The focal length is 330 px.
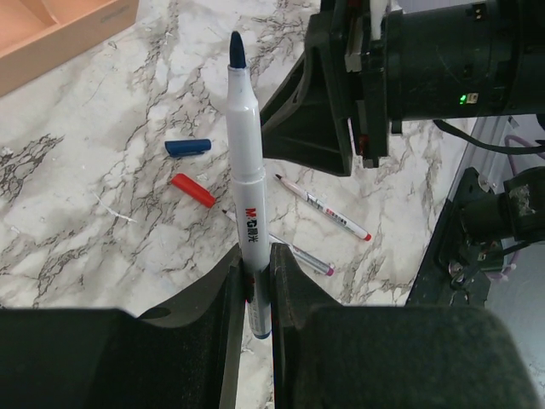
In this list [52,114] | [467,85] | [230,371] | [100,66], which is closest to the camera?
[230,371]

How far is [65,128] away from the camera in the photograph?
266mm

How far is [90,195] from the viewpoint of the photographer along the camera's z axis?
26.3cm

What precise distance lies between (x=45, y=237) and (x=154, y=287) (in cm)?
8.7

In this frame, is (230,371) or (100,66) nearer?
(230,371)

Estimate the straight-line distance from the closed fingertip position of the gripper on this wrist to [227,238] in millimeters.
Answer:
165

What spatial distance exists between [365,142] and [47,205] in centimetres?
23.2

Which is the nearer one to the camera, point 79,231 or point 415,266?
point 79,231

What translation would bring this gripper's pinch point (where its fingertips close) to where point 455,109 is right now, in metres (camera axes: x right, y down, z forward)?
(0.100, -0.070, 0.022)

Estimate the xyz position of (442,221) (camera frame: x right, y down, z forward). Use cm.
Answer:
(23.7, 1.8, 47.2)

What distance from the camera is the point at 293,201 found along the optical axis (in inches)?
14.04

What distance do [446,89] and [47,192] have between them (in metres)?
0.274

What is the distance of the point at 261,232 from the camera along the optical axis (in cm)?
11.3

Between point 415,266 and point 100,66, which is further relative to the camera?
point 415,266

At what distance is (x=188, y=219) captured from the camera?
0.973 ft

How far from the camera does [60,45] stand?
25.8 centimetres

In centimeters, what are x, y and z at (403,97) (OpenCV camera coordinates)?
(6.6, -5.8, 17.2)

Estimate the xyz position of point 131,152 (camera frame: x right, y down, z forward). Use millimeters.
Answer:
(-124, -49, 287)

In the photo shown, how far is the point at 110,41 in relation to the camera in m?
0.301

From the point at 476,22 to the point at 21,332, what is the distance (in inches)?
7.71

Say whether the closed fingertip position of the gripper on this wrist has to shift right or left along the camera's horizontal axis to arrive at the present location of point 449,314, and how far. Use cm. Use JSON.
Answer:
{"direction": "right", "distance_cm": 2.5}

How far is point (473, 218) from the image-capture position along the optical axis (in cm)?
46.3

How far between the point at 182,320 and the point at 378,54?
0.450 feet

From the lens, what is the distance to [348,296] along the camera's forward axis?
362 millimetres

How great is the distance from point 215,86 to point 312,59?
212 millimetres

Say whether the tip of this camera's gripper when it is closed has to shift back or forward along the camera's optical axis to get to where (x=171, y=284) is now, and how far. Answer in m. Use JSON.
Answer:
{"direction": "forward", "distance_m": 0.127}

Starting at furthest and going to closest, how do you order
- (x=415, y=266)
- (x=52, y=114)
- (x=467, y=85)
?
(x=415, y=266), (x=52, y=114), (x=467, y=85)
